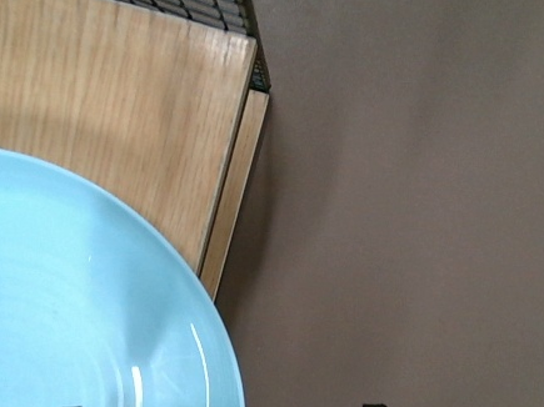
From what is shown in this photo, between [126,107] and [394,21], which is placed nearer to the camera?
[126,107]

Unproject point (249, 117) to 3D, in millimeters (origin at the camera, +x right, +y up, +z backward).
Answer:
(-14, 51, -296)

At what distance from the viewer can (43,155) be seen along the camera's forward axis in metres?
0.166

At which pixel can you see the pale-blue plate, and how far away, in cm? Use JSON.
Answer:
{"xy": [3, 337], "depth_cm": 17.3}

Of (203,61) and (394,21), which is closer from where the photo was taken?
(203,61)

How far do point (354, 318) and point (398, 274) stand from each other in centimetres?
4.3

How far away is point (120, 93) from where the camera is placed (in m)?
0.164

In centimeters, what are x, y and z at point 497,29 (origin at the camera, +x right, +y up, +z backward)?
(13.9, 10.7, -31.0)

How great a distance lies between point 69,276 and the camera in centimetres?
16.8

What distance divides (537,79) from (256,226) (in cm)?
20.0

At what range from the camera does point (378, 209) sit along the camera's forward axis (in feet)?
1.064

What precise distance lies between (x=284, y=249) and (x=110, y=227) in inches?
7.15

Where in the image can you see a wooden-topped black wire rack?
(40, 64)

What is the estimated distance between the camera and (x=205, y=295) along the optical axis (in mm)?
150

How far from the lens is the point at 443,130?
318mm

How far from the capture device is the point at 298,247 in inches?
12.92

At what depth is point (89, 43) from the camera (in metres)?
0.163

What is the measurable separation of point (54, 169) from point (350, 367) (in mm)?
259
